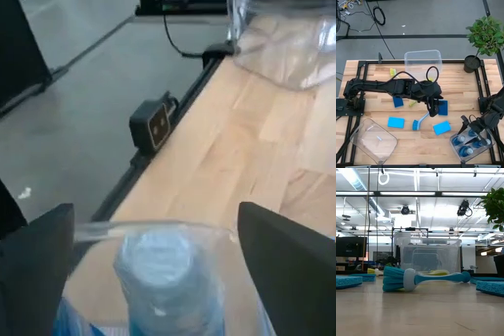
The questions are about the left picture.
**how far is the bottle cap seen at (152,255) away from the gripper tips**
Close to 0.6 in.

